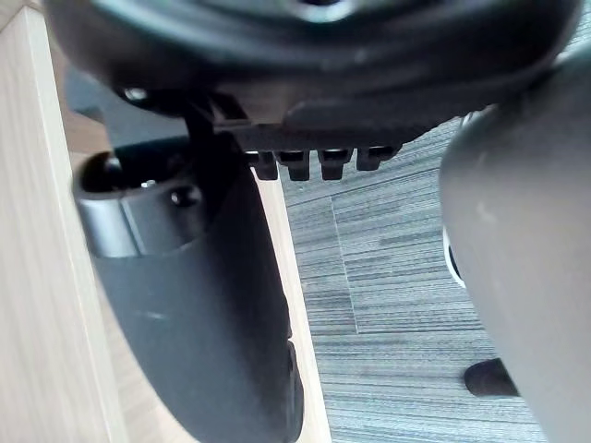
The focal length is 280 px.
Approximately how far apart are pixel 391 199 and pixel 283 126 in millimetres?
552

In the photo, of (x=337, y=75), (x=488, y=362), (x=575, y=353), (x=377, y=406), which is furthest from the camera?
(x=377, y=406)

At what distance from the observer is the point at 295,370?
0.091 m

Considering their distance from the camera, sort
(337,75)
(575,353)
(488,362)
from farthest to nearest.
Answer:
1. (488,362)
2. (575,353)
3. (337,75)

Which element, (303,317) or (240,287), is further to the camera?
(303,317)

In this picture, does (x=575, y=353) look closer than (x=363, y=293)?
Yes

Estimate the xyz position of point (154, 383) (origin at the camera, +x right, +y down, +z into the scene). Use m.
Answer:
(-0.033, 0.036, 0.063)

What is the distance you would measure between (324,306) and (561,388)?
604 mm

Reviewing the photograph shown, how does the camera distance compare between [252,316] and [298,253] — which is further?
[298,253]

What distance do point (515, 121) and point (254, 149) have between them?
6.3cm

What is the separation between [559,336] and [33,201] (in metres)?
0.396

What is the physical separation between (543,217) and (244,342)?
71 millimetres

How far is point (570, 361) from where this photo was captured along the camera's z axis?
6.9 cm

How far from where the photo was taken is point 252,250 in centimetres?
6.2

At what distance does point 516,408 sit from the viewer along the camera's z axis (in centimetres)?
51.9

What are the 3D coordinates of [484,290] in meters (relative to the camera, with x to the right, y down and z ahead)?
(0.053, 0.019, 0.081)

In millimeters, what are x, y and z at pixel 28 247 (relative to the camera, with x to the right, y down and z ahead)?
(-282, 24, 287)

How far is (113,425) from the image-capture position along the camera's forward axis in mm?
271

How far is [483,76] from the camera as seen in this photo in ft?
0.153

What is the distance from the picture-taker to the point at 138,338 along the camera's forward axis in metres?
0.058

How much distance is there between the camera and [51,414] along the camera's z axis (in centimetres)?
28.7

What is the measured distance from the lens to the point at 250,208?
6.3cm

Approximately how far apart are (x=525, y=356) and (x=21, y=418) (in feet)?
1.647
